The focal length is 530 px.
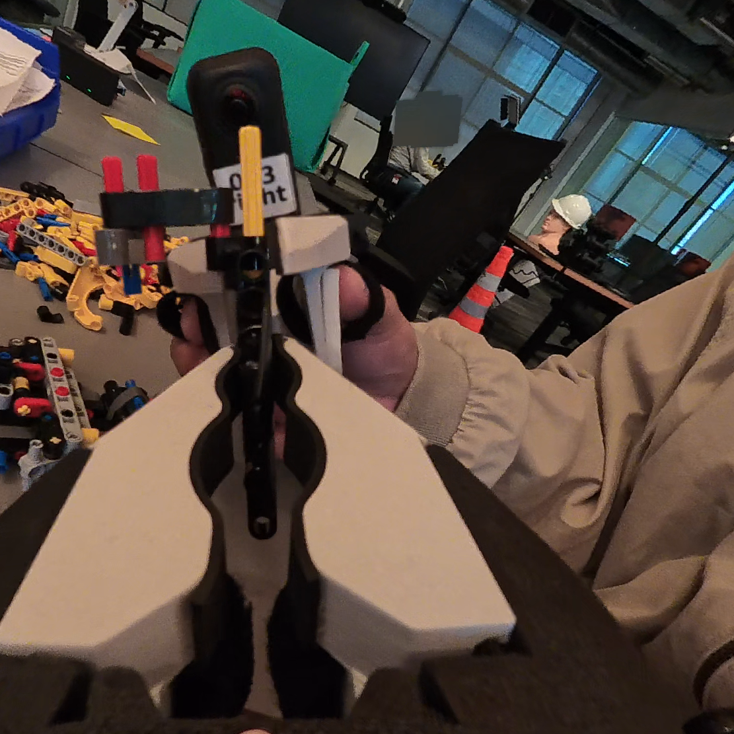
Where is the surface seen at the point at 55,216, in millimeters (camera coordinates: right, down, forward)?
(-238, -114, 370)

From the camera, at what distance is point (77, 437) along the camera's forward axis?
201mm

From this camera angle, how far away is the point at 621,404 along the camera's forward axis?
0.42 m

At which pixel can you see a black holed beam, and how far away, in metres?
[255, 419], 0.120 metres

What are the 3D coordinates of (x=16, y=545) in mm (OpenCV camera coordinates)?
(-50, 25, 66)

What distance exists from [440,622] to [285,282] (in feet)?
0.47

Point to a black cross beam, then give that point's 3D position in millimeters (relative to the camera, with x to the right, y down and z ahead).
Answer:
(160,207), at (-49, -37, 120)

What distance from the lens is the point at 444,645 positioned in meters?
0.07

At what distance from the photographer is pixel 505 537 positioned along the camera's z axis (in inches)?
3.24

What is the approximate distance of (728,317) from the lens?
388 millimetres

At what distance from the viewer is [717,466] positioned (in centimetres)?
34.4

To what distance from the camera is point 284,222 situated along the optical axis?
6.42 inches

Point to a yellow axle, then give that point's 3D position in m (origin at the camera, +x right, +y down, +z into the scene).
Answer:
(251, 186), at (-0.029, -0.042, 0.125)

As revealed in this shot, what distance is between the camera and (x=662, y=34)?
5584mm
